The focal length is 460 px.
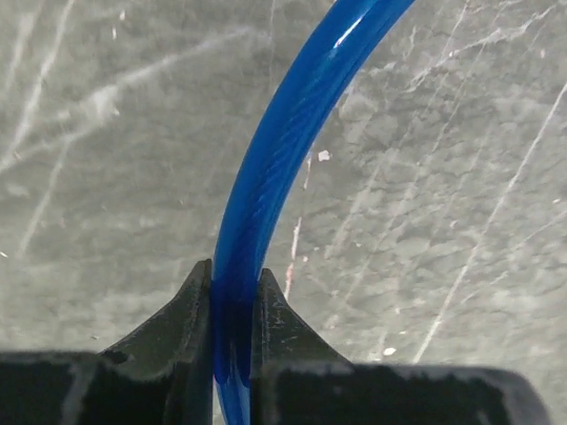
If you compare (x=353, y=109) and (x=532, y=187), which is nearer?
(x=353, y=109)

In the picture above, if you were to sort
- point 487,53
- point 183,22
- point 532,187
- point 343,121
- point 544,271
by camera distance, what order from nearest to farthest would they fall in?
point 183,22, point 343,121, point 487,53, point 532,187, point 544,271

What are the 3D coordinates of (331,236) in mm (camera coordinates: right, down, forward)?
(28, 14, 273)

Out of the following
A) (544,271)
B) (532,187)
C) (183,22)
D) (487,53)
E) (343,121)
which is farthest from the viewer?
(544,271)

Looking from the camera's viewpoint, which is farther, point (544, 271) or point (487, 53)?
point (544, 271)

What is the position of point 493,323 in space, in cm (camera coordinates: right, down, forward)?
(15.7, 8.3, 34.5)

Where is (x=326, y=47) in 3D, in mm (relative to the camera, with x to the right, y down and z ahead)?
(8, -33, 91)

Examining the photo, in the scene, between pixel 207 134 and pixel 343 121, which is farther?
pixel 343 121

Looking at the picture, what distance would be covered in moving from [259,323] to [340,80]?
53 millimetres

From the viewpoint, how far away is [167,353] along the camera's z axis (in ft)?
0.252

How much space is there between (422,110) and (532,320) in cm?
20.0

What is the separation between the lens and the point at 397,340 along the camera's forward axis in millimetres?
309

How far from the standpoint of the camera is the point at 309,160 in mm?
258

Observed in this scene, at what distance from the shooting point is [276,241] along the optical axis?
25.8 centimetres

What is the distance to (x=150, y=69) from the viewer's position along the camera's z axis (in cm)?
21.5

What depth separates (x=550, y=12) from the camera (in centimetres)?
31.3

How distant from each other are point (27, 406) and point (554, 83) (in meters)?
0.376

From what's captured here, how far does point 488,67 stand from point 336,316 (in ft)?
0.612

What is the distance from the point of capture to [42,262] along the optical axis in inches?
8.23

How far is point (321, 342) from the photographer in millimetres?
86

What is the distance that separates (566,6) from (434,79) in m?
0.120

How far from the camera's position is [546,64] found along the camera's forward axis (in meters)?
0.320

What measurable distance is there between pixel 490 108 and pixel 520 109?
0.027 metres
